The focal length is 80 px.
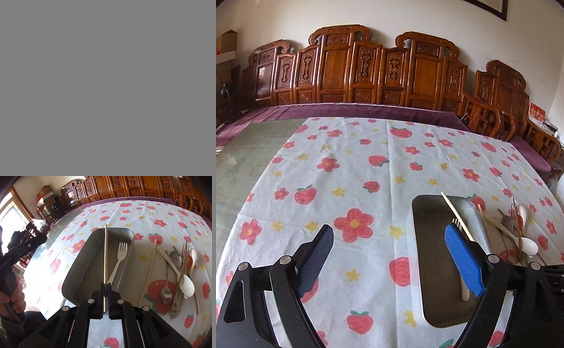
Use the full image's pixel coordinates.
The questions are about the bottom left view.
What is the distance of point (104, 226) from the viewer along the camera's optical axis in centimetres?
32.3

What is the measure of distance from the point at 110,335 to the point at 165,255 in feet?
0.765

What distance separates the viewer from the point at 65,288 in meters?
0.169

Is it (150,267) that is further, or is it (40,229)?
(40,229)

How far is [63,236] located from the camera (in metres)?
0.422

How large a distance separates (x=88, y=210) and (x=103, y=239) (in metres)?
0.469

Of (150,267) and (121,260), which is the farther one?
(121,260)

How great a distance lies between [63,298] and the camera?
0.692 feet

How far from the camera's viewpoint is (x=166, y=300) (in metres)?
0.126

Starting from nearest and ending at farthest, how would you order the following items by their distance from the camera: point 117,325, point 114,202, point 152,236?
point 117,325 < point 152,236 < point 114,202

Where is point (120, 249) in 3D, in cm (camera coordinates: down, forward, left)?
(-4.3, 21.7, -4.0)

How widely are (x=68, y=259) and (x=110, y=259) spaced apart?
0.554ft

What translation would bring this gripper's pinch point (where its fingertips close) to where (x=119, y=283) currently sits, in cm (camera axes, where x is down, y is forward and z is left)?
(-0.6, 0.1, -2.2)

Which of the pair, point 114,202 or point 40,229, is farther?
point 40,229

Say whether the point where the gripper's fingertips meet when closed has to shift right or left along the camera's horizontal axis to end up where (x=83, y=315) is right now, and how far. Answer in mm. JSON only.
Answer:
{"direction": "left", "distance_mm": 20}

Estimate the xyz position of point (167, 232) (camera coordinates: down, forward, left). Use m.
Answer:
(-0.115, 0.207, -0.219)

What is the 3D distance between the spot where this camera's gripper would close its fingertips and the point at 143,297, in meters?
0.089

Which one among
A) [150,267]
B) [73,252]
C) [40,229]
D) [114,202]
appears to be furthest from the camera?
[40,229]

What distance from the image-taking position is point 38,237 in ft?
0.316

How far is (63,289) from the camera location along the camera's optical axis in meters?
0.164

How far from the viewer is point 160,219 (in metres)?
0.249

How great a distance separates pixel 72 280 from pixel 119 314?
0.155 m

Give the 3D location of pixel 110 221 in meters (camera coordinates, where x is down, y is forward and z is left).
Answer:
(-0.202, 0.334, -0.021)

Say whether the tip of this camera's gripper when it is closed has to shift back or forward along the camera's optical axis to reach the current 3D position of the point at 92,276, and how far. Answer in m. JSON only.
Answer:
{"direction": "forward", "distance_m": 0.086}

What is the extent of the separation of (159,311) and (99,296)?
0.138 m

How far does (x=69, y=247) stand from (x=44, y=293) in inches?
8.91

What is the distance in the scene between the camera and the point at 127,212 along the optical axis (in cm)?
33.6
